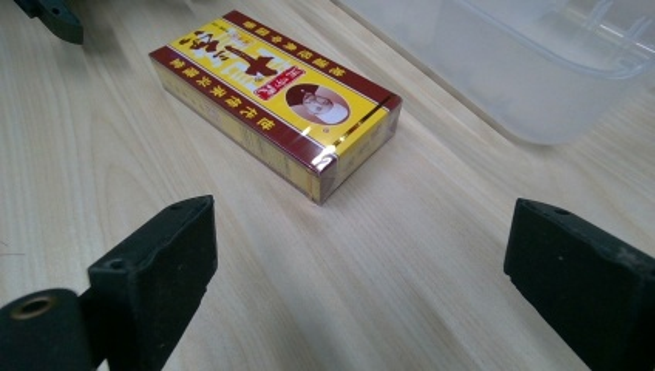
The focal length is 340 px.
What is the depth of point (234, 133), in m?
0.16
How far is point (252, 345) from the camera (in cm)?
11.9
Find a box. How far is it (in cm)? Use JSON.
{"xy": [302, 112], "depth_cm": 14.7}
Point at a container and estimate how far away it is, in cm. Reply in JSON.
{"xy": [543, 59], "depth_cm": 13.3}
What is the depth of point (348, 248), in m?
0.14
